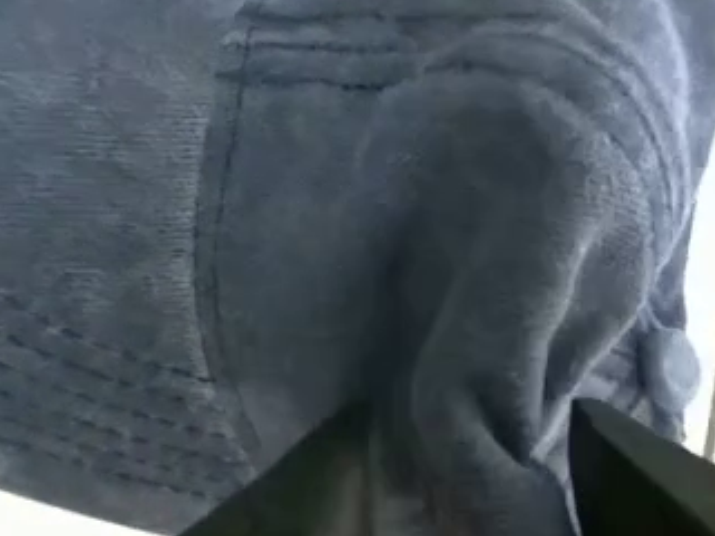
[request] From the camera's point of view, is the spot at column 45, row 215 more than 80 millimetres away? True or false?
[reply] True.
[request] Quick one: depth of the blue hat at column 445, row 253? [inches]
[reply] Somewhere near 3.6 inches.
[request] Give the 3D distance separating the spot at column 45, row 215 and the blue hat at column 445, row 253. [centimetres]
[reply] Approximately 5.7 centimetres.
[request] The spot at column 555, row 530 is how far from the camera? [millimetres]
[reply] I'd say 88 millimetres.
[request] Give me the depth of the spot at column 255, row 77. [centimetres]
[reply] It's roughly 11.2 centimetres from the lens.
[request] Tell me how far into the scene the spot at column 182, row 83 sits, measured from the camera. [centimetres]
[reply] Somewhere near 11.1 centimetres.
